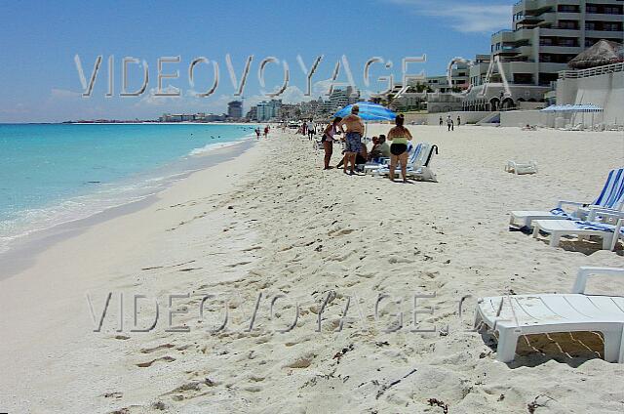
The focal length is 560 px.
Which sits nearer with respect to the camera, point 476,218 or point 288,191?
point 476,218

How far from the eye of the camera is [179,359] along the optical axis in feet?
12.5

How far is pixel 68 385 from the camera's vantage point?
3604mm

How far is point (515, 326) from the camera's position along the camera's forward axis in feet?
9.73

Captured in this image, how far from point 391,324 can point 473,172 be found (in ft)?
32.8

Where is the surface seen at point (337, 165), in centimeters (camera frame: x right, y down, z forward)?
(65, -105, 1403)

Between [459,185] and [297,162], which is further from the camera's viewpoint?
[297,162]

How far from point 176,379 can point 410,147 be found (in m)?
10.2

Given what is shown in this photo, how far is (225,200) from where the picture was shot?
11.6 meters

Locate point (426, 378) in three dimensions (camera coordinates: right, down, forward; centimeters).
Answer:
(60, 90, 292)

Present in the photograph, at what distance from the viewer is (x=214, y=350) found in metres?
3.88

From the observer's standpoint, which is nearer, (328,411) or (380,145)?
(328,411)

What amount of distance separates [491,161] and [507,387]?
14.1m

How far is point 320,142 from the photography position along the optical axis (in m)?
26.8

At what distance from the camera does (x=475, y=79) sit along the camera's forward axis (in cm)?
7012

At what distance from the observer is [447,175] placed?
40.1 ft

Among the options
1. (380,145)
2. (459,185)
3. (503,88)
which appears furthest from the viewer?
(503,88)

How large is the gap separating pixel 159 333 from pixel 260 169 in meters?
16.0

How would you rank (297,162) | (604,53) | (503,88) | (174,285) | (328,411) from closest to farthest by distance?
(328,411) → (174,285) → (297,162) → (604,53) → (503,88)

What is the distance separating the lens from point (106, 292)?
5645 mm

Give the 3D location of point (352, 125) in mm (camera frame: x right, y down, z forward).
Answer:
(874, -1759, 12000)

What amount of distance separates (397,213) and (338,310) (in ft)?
9.99

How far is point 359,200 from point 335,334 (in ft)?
14.3
